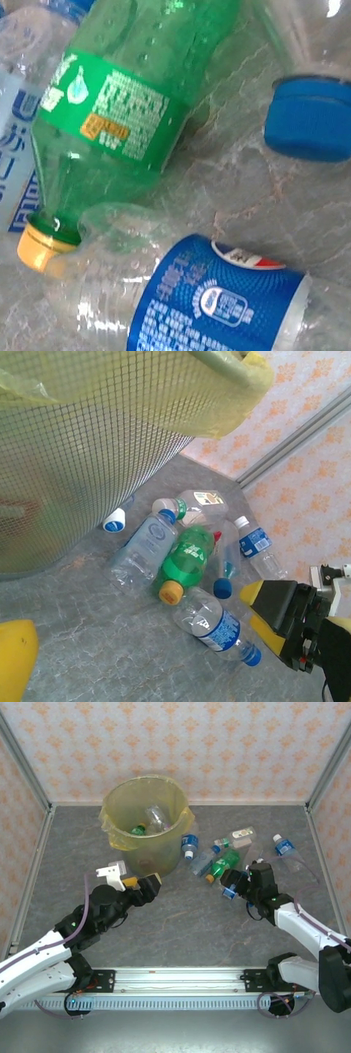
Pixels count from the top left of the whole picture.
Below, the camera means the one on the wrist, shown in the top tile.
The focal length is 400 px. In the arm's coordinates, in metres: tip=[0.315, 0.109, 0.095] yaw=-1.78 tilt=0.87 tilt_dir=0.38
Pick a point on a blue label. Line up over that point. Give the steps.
Blue label: at (220, 322)
Going straight down, the gripper lands at: (214, 310)
Offset right in the image: about 0.002 m
Offset up in the image: about -0.003 m
Image right, in the arm's axes = (cos(yaw), sin(yaw)) = (cos(-1.78), sin(-1.78)) = (-0.208, -0.978)
Image up, in the arm's axes = (-sin(yaw), cos(yaw)) = (0.978, -0.208)
Move = offset right * image right + offset up * image up = 0.002 * (-0.208, -0.978) + (-0.003) * (0.978, -0.208) = (-0.003, -0.001) m
New position = tip + move = (0.315, 0.109) + (-0.003, -0.001) = (0.312, 0.108) m
Length of the move = sqrt((-0.003)^2 + (-0.001)^2) = 0.003 m
Lined up before moving (within 0.02 m)? 0.003 < 0.02, so yes
